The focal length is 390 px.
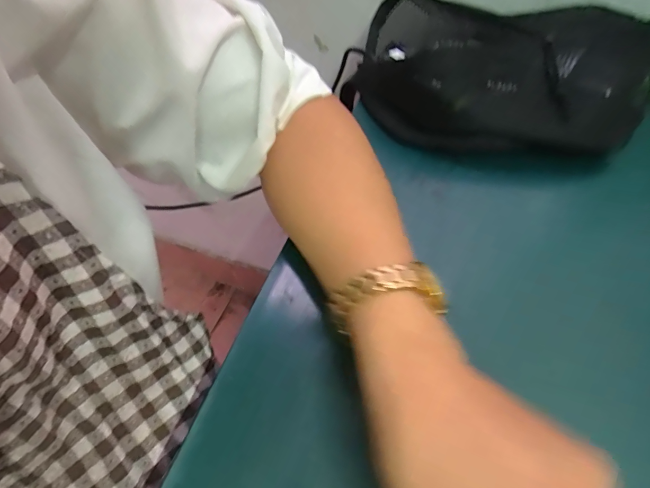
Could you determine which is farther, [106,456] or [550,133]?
[550,133]

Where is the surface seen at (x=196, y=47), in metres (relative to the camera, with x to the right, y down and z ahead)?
(-0.069, -0.106, 0.210)

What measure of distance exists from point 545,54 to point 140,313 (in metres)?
0.365

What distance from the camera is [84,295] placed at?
214 mm

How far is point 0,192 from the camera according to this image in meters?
0.165

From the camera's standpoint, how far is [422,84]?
1.054 ft

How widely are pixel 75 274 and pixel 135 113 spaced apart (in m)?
0.092

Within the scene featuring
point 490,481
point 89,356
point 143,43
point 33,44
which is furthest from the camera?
point 89,356

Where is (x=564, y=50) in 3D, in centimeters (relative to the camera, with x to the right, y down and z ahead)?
(19.3, -15.6, 31.0)

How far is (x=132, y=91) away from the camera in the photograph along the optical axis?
0.202 metres

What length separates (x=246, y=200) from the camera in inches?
34.48

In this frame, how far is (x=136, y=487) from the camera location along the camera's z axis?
249mm

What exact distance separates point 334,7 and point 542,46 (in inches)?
10.78

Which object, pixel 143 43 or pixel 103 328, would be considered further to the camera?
pixel 103 328

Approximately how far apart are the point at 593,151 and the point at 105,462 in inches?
16.29

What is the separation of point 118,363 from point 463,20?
0.388 metres

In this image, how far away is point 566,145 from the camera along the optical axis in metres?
0.309

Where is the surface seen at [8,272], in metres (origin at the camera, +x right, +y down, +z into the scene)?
(-0.138, 0.012, 0.170)

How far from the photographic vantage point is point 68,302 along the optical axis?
8.41 inches

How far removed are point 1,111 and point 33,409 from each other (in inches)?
6.03

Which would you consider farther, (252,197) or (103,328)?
(252,197)

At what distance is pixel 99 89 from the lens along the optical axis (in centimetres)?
19.8

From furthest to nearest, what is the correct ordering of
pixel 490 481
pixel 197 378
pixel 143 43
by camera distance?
pixel 197 378 > pixel 143 43 > pixel 490 481
